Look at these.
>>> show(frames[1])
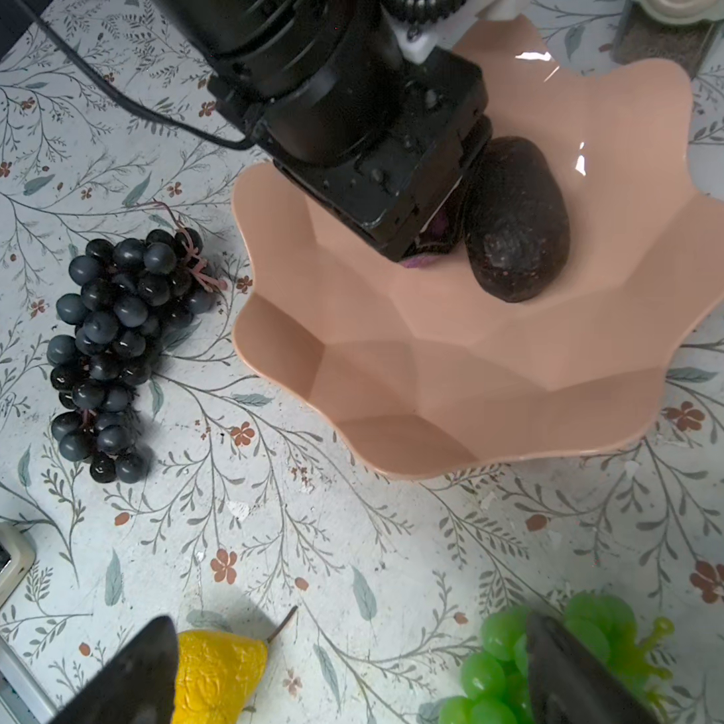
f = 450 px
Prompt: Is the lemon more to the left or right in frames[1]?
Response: Left

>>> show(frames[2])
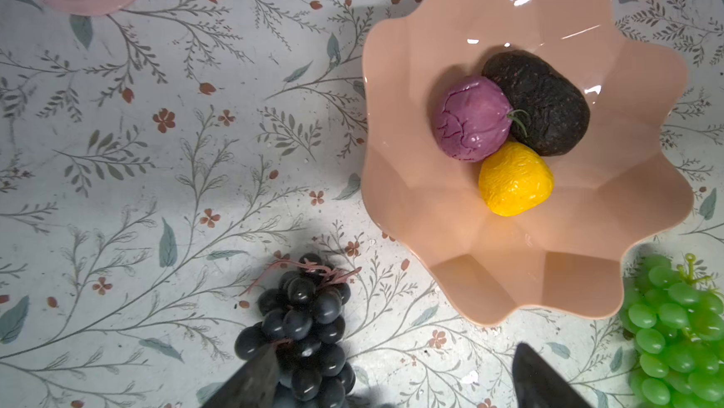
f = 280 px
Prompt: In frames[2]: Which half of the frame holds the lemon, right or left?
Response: Right

